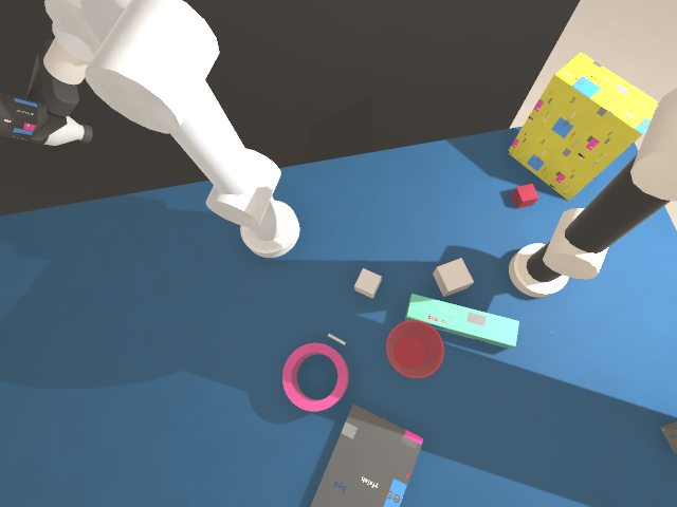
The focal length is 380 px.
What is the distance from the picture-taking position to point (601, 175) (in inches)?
29.23

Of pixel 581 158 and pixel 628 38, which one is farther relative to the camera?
pixel 628 38

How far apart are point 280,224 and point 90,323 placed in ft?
1.362

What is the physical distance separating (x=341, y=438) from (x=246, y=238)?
1.275 feet

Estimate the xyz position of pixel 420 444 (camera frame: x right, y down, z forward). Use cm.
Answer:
(13.0, 30.2, 60.1)

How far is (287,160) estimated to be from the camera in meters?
1.280

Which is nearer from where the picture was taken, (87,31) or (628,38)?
(87,31)

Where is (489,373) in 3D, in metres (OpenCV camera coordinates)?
(0.256, 0.204, 0.644)

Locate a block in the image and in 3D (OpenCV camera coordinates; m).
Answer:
(524, 195), at (0.346, -0.107, 0.707)

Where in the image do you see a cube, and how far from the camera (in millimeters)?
(367, 283), 672 millimeters

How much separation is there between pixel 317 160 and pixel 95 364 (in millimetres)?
888

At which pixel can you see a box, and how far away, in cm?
[581,125], 59.9 cm

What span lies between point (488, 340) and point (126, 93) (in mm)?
605

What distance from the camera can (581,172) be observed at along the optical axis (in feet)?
2.170

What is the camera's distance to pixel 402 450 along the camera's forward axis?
1.968 feet

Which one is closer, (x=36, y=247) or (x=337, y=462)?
(x=337, y=462)

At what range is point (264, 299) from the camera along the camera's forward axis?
2.345 ft

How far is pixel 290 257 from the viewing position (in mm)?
738

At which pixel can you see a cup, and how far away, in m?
[415, 349], 0.662 m

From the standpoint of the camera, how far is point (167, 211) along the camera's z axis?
0.791 meters

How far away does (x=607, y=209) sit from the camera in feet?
1.391
